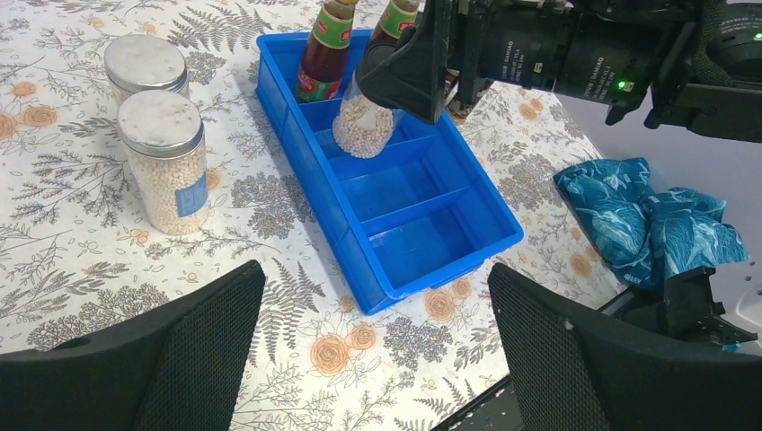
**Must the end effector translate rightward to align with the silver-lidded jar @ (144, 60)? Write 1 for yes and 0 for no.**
0

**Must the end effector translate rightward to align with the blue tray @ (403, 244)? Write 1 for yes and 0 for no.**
1

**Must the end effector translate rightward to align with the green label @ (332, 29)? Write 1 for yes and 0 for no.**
0

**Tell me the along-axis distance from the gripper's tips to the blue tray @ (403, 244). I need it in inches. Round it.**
8 inches

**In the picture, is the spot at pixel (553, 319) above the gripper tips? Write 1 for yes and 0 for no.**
0

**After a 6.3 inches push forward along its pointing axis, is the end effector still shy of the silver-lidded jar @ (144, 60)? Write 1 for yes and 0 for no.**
1

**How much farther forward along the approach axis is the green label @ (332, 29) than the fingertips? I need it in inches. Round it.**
13 inches

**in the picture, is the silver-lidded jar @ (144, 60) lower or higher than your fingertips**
higher

